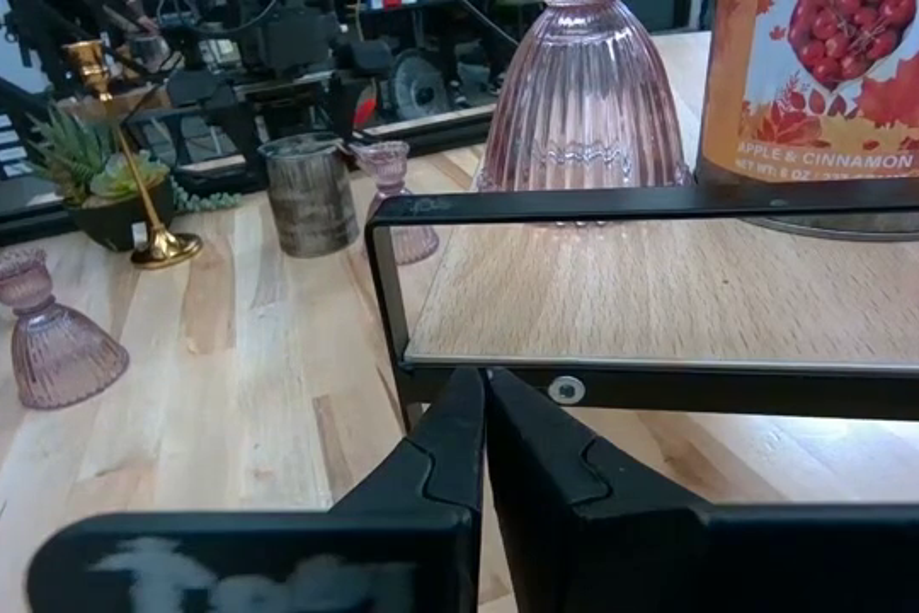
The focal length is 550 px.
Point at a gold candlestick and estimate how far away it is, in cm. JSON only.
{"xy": [172, 247], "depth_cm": 53.0}
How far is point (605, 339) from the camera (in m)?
0.116
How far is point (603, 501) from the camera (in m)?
0.060
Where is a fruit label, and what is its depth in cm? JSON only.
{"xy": [848, 77], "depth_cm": 12.2}
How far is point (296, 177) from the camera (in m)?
0.468
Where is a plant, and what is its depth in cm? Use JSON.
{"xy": [77, 147], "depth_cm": 54.1}
